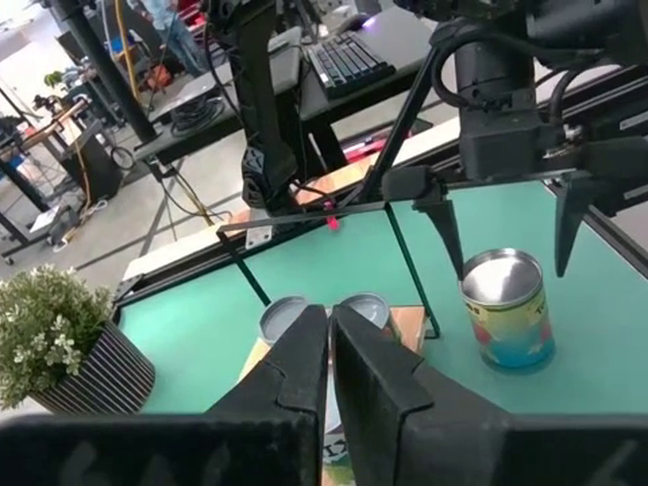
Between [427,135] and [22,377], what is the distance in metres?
0.720

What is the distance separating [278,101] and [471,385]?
77.8cm

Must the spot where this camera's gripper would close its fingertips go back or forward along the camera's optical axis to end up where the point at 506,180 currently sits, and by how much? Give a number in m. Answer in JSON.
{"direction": "forward", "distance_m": 0.241}

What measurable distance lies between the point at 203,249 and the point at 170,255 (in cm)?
9.0

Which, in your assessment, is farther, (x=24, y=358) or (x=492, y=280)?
(x=24, y=358)

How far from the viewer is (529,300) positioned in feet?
1.184

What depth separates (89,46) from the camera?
976 millimetres

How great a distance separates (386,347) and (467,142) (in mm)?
258

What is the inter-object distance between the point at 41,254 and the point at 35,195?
66.0cm

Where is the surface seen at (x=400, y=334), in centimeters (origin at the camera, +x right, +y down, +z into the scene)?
(7.2, 8.8, 42.8)

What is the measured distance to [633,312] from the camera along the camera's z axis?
41.4 cm

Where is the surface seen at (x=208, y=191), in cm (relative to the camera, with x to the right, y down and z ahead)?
(-84.2, -37.7, 312.7)

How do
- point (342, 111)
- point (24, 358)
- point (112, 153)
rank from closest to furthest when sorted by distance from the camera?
point (24, 358) → point (342, 111) → point (112, 153)

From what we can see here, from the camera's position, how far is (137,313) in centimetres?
75.9

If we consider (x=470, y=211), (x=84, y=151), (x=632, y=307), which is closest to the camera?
(x=632, y=307)

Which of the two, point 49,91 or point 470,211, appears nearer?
point 470,211

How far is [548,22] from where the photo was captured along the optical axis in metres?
0.298

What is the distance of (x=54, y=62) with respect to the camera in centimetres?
446.5

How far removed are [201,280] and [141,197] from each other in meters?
3.491

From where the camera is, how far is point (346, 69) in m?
1.017

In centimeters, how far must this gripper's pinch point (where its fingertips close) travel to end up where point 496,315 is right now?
30.6

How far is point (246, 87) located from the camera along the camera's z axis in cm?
53.5

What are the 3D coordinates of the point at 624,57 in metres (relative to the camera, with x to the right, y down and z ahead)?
(0.194, -0.120, 0.298)

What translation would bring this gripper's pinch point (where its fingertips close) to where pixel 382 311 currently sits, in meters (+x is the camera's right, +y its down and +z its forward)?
(0.051, 0.042, 0.294)

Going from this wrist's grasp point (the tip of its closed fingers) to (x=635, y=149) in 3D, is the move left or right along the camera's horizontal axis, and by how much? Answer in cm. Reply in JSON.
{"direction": "right", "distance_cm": 20.8}

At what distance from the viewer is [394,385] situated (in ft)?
0.217

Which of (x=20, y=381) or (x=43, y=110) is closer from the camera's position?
(x=20, y=381)
